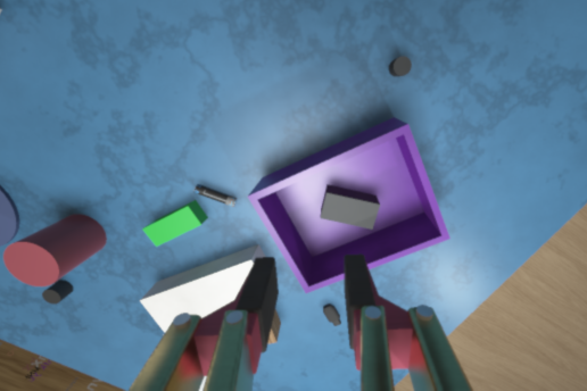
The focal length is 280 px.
fingertip aim correction toward the block at pixel [200, 288] (cm) = left 13.3, then down 14.2
L/R of the plug at pixel [331, 314] w.r.t. gripper = right
finger alignment to the cap at pixel [399, 66] (cm) = right 7.3, then up 8.7
the block at pixel [175, 223] left or right of hand = left
the bin at pixel [364, 174] lateral side relative to the gripper = right
Image-frame vertical shift to point the jaws at the surface at [289, 28] = up
the block at pixel [349, 207] lateral offset from jaws (cm) = right 3.1
the cylinder at pixel [55, 250] side relative to gripper (left/right) = left
